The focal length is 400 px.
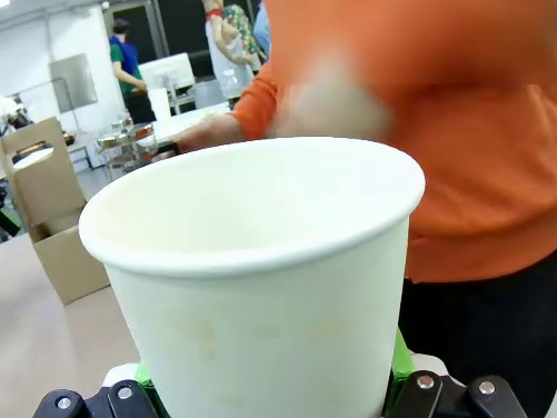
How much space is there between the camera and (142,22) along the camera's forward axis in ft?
18.717

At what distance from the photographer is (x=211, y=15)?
9.505ft

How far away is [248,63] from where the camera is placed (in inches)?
120.89

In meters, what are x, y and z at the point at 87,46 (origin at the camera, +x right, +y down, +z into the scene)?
(-2.878, -2.524, 5.379)

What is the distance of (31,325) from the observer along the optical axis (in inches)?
16.61

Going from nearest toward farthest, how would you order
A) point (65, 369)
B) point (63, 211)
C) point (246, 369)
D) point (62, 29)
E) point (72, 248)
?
point (246, 369)
point (65, 369)
point (72, 248)
point (63, 211)
point (62, 29)

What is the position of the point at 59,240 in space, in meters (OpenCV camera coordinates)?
(-0.261, 0.037, 0.435)

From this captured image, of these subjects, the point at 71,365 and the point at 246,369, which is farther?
the point at 71,365

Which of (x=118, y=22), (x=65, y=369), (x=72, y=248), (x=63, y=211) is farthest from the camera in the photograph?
(x=118, y=22)

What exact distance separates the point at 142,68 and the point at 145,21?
183.1cm

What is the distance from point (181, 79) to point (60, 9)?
245.3 cm

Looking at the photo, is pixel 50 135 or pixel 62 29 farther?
pixel 62 29

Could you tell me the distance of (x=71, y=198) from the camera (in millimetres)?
519

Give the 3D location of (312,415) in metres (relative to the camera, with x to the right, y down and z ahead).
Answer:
(0.009, 0.050, 0.091)

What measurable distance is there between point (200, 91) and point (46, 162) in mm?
4531

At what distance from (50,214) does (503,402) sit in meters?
0.570

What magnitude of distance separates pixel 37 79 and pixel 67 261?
6.048m

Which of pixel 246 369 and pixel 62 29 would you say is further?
pixel 62 29

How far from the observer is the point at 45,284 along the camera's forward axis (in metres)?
0.519

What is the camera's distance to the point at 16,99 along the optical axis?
16.319 feet

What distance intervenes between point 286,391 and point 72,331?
15.81 inches

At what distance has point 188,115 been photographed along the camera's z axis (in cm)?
197.8

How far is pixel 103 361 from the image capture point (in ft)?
1.141
